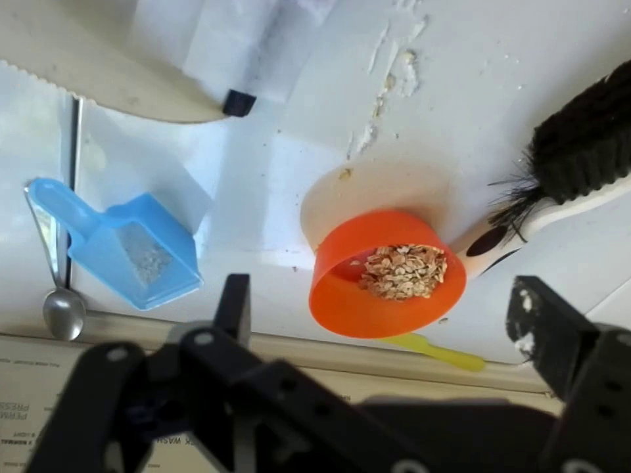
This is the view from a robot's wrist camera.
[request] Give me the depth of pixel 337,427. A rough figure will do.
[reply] It's about 0.08 metres away.
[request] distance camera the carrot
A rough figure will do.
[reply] No carrot in view, so I can't say.
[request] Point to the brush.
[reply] 605,132
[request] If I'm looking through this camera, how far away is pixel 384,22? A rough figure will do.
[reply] Close to 0.27 metres.
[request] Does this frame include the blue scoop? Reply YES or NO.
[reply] YES.
